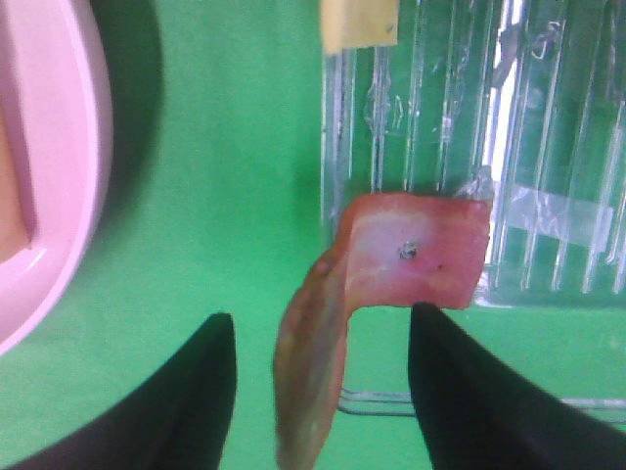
**Which of these two is further from the camera: the spot at (478, 141), the spot at (199, 444)?**
The spot at (478, 141).

**So is the spot at (47, 271) further from the camera than 10 centimetres, would you say?**
Yes.

**Tell me how far into the scene the spot at (470, 95) sits, measured from the camera.**
Around 16.2 centimetres.

**What's the z-distance of the spot at (38, 104) from the camera?**
Around 16.4 centimetres.

**Please compute the straight-line distance between the spot at (158, 269) and the spot at (199, 444).**
Around 11.1 centimetres.

**Quick one: depth of the spot at (28, 283)?**
Around 17.4 centimetres.

